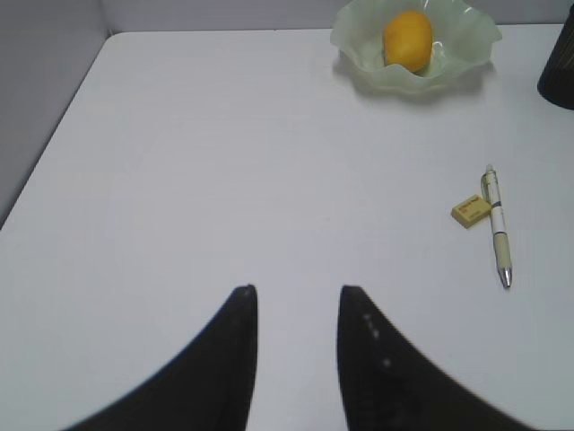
- distance camera to pixel (528, 382): 331 millimetres
- distance camera to pixel (430, 240): 418 millimetres
- distance camera to pixel (52, 250): 427 millimetres
- distance camera to pixel (5, 66): 462 millimetres
